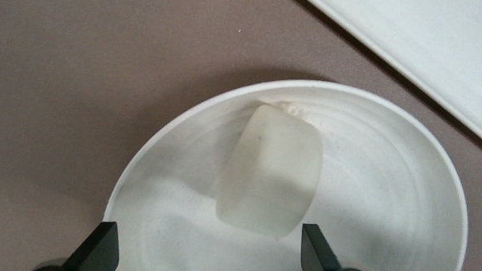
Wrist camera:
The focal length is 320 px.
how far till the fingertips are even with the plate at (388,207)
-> 2.3 centimetres
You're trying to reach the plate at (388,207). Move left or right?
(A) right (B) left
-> A
